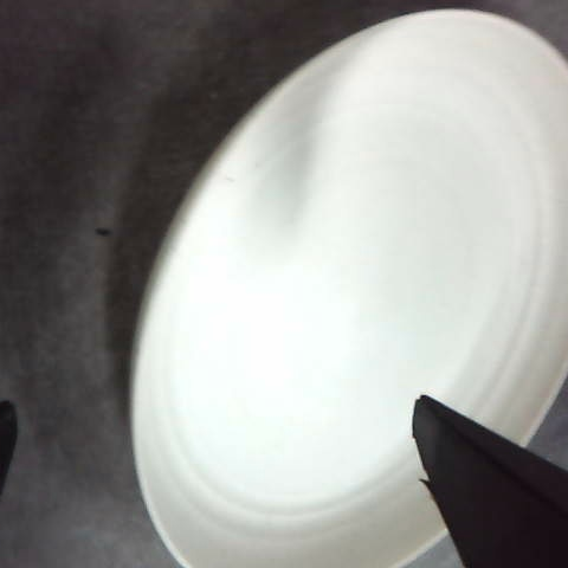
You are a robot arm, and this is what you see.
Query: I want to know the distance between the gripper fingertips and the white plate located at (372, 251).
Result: 9.8 centimeters
